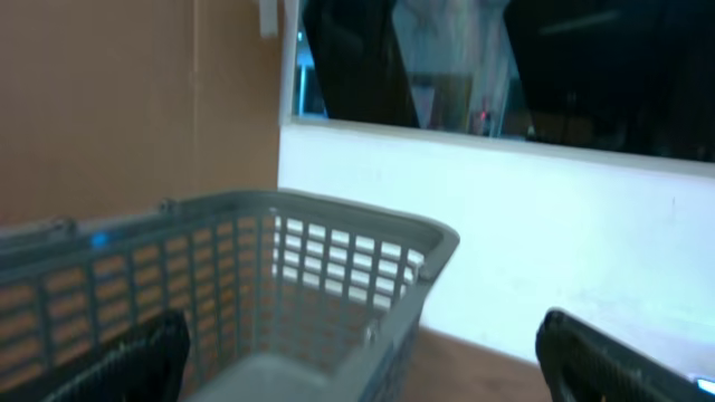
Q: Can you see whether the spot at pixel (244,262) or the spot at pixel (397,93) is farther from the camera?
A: the spot at pixel (397,93)
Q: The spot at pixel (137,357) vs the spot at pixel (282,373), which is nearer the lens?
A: the spot at pixel (137,357)
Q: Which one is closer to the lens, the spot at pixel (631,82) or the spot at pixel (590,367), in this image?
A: the spot at pixel (590,367)
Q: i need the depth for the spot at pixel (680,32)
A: about 52.3 cm
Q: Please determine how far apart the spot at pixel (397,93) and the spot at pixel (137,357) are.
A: about 69.8 cm
